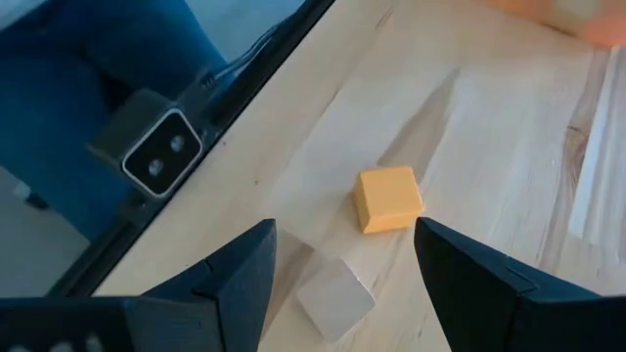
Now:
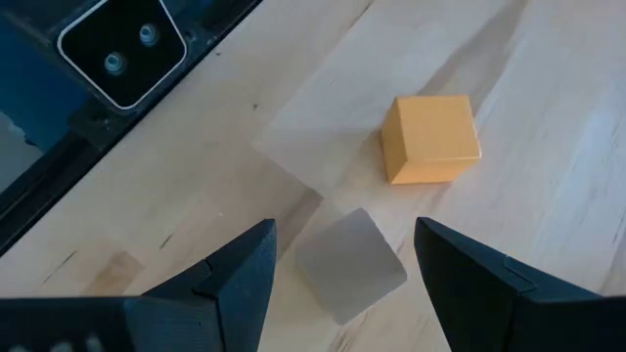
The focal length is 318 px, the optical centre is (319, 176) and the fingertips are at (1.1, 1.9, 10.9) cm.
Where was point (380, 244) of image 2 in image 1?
[356, 284]
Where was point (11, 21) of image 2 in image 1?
[92, 153]
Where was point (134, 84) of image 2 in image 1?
[166, 177]
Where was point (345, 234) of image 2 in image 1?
[330, 278]
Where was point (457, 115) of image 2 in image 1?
[404, 182]
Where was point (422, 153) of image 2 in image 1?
[380, 211]
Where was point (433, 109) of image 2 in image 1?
[386, 179]
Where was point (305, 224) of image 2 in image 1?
[302, 271]
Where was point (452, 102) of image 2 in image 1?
[400, 172]
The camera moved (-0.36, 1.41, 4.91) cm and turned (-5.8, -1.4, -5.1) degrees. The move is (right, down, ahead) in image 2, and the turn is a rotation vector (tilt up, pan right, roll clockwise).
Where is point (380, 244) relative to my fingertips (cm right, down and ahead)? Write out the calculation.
In image 1: (356, 284)
Lens distortion: small
With the camera's turn undone = (356, 284) rotated by (5.8, 1.4, 5.1) degrees = (355, 253)
Disparity in x = 355 - 380 = -25 px
Pixels from centre = 355 - 319 = 36 px
Depth = (focal length * move right - pixels from centre * move ahead) / disparity = (318 * (-0.36) - 36 * 4.91) / (-25) = (-114.48 - 176.76) / (-25) = -291.24 / (-25) = 11.6 cm
Right of the camera = (x - centre x) * depth / focal length = (380 - 319) * 11.6 / 318 = 2.2 cm
Down from the camera = (y - centre y) * depth / focal length = (244 - 176) * 11.6 / 318 = 2.5 cm
Offset = (right, down, depth) - fingertips = (2.2, 2.5, 11.6) - (1.1, 1.9, 10.9) = (1.1, 0.6, 0.7) cm
Is that point where the fingertips would close? yes
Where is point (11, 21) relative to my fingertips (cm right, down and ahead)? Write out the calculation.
In image 1: (92, 153)
Lens distortion: small
With the camera's turn undone = (92, 153) rotated by (5.8, 1.4, 5.1) degrees = (104, 101)
Disparity in x = 104 - 11 = 93 px
Pixels from centre = 104 - 319 = -215 px
Depth = (focal length * move right - pixels from centre * move ahead) / disparity = (318 * (-0.36) - (-215) * 4.91) / 93 = (-114.48 - (-1055.65)) / 93 = 941.17 / 93 = 10.1 cm
Right of the camera = (x - centre x) * depth / focal length = (11 - 319) * 10.1 / 318 = -9.8 cm
Down from the camera = (y - centre y) * depth / focal length = (21 - 176) * 10.1 / 318 = -4.9 cm
Offset = (right, down, depth) - fingertips = (-9.8, -4.9, 10.1) - (1.1, 1.9, 10.9) = (-10.9, -6.8, -0.8) cm
Is that point where the fingertips would close? no
